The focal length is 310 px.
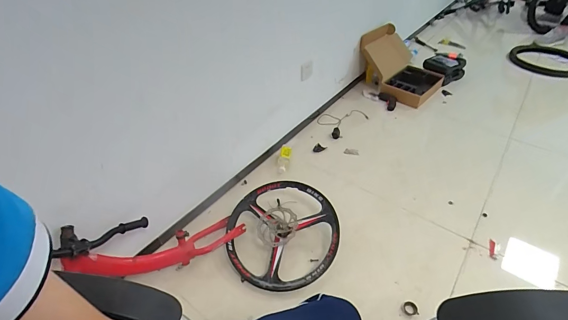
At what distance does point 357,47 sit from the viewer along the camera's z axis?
80.62 inches

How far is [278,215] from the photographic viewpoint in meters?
1.19

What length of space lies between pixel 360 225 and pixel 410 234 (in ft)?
0.62

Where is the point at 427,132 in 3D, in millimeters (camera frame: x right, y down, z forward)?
(771, -150, 1681)

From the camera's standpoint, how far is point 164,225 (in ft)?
3.58

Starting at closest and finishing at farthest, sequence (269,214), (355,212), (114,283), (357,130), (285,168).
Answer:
(114,283), (269,214), (355,212), (285,168), (357,130)

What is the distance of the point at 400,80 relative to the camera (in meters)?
2.00

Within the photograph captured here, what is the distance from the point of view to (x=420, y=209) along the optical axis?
1281 millimetres

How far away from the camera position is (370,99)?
1.90 metres

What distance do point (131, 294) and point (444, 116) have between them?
1.87 metres

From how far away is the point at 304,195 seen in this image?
4.120 ft

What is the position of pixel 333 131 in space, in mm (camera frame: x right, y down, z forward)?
(267, -151, 1667)

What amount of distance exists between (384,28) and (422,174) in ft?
3.78

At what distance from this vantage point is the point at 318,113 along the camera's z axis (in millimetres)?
1820

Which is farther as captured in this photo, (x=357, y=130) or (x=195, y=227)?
(x=357, y=130)

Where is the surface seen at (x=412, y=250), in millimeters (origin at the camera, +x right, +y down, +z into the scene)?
(480, 336, 1163)

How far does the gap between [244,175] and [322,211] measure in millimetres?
473

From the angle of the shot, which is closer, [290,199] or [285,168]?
[290,199]

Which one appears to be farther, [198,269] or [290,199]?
[290,199]

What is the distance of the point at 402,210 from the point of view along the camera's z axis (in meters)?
1.30

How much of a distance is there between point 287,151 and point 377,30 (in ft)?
3.65

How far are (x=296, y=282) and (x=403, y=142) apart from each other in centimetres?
96.7

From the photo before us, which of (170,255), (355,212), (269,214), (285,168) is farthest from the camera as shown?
(285,168)
